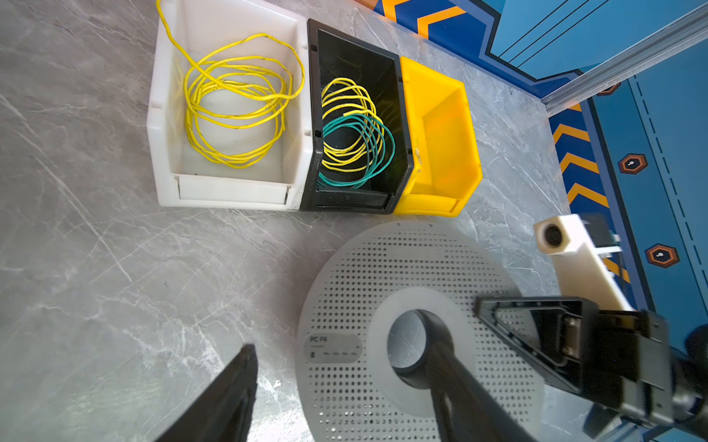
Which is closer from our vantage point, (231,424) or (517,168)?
(231,424)

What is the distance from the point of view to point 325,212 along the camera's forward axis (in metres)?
0.279

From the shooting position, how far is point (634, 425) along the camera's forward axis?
0.163m

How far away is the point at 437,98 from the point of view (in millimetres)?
381

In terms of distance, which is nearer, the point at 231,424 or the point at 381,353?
the point at 231,424

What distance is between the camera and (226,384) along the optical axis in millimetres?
71

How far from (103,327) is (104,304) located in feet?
0.055

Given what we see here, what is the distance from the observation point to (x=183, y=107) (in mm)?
237

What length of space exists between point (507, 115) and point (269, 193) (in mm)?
585

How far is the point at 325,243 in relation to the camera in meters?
0.297

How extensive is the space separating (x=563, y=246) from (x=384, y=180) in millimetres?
185

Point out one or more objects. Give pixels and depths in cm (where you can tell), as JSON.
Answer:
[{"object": "teal-green cable", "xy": [384, 157]}, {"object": "grey spool", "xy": [344, 275], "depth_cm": 21.5}, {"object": "black bin", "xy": [346, 199], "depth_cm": 27.8}]

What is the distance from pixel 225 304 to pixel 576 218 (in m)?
0.333

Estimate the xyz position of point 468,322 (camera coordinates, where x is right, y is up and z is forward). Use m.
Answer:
(0.106, -0.085, 0.212)

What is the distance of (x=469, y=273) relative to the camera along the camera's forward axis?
0.229 meters

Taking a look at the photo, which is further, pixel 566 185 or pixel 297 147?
pixel 566 185

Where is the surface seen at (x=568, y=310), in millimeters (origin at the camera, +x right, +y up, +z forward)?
(178, -70, 197)

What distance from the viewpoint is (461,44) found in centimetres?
53.8
